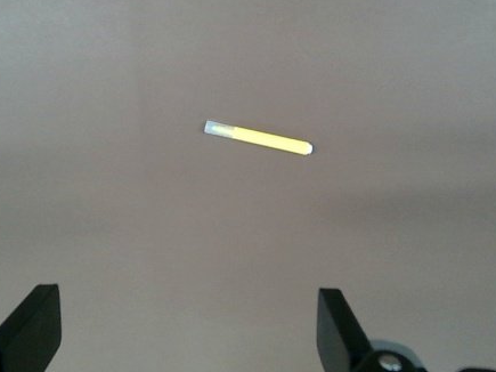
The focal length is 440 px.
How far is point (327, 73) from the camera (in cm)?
52.4
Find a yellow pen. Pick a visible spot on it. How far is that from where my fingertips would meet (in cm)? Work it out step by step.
Where the fingertips would meet: at (193, 297), depth ≈ 16.4 cm
Yellow pen: at (257, 138), depth ≈ 54.0 cm
Forward = object depth - fingertip depth = 54.0 - 16.4 = 37.6 cm
Right of the fingertips ≈ 5.3 cm
Down from the fingertips ≈ -5.7 cm
Total distance = √(forward² + right² + down²) = √(37.6² + 5.3² + (-5.7)²) = 38.4 cm
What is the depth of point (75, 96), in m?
0.56
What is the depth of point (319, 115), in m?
0.53
